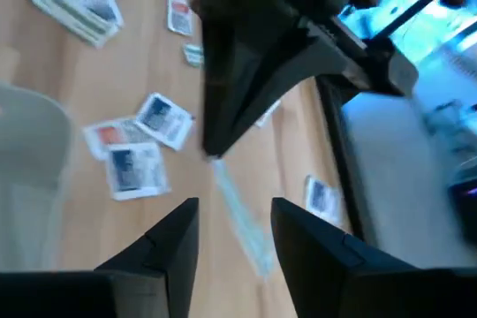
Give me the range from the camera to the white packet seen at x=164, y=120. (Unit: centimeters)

28.3

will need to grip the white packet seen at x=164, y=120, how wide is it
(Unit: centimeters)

5.1

